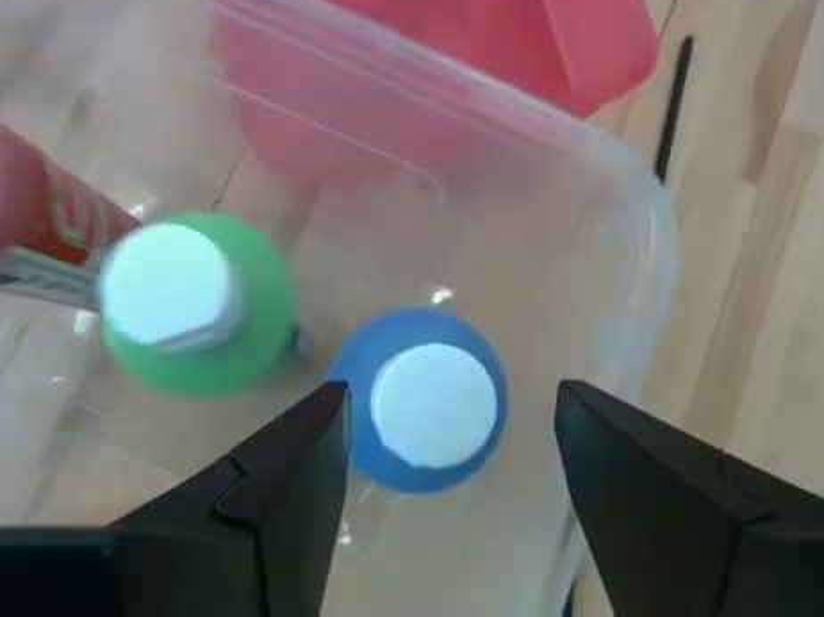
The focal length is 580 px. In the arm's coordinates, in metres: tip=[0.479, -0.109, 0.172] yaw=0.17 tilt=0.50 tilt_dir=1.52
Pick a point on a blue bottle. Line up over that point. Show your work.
Blue bottle: at (418, 403)
Going straight down, the gripper lands at: (442, 400)
Offset right in the image ≈ -0.005 m
Offset up in the image ≈ 0.000 m
Image right, in the arm's axes = (cos(yaw), sin(yaw)) = (cos(0.17), sin(0.17)) = (0.986, 0.169)
Image up, in the arm's axes = (-sin(yaw), cos(yaw)) = (-0.169, 0.986)
Move = offset right · image right + offset up · image up = -0.005 · (0.986, 0.169) + 0.000 · (-0.169, 0.986) = (-0.005, -0.001) m
Goal = tip + move = (0.479, -0.109) + (-0.005, -0.001) = (0.474, -0.110) m
Length of the move = √((-0.005)² + (-0.001)²) = 0.005 m
Lined up before the move (within 0.02 m)? 0.005 < 0.02, so yes
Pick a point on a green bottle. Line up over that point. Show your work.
Green bottle: at (195, 305)
Going straight down, the gripper lands at: (442, 400)
Offset right in the image ≈ -0.053 m
Offset up in the image ≈ 0.020 m
Image right, in the arm's axes = (cos(yaw), sin(yaw)) = (cos(0.17), sin(0.17)) = (0.986, 0.169)
Image up, in the arm's axes = (-sin(yaw), cos(yaw)) = (-0.169, 0.986)
Move = offset right · image right + offset up · image up = -0.053 · (0.986, 0.169) + 0.020 · (-0.169, 0.986) = (-0.056, 0.011) m
Goal = tip + move = (0.479, -0.109) + (-0.056, 0.011) = (0.423, -0.098) m
Length of the move = √((-0.056)² + 0.011²) = 0.057 m
Lined up before the move (within 0.02 m)? 0.057 ≥ 0.02, so no
